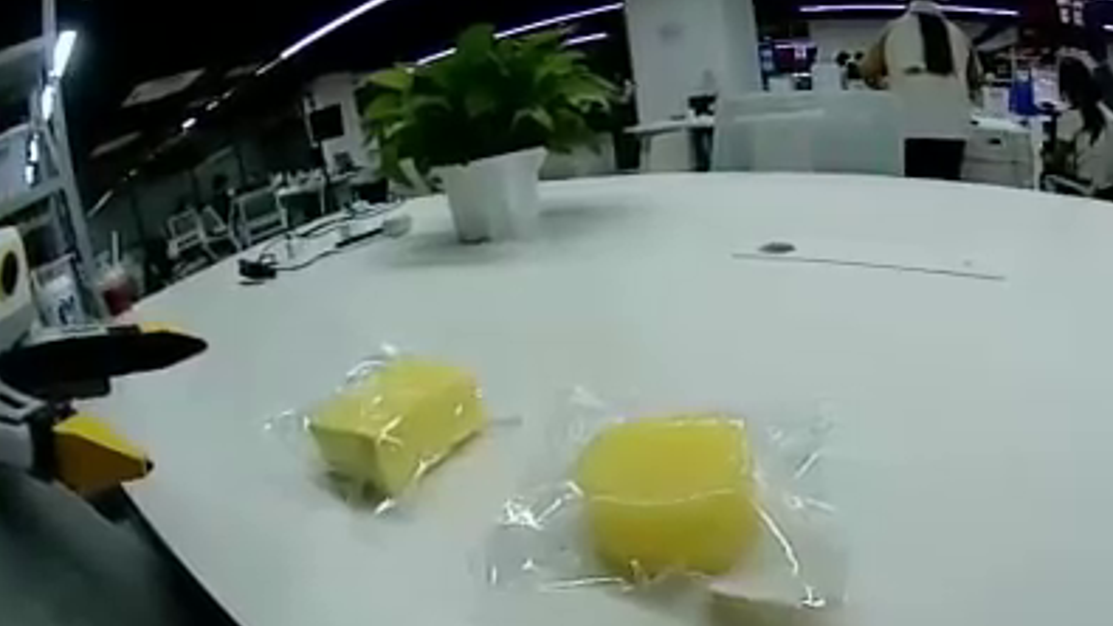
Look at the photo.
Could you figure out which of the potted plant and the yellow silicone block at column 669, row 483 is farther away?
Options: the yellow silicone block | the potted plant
the potted plant
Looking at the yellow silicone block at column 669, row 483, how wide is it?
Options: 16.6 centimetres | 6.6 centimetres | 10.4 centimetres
6.6 centimetres
